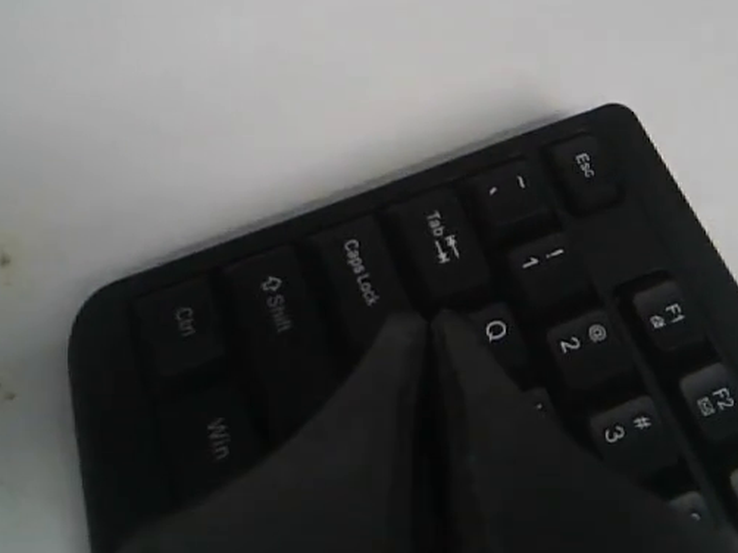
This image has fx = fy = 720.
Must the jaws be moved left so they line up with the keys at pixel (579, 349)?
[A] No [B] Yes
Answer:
A
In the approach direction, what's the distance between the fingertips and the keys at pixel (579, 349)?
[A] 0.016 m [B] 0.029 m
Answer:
B
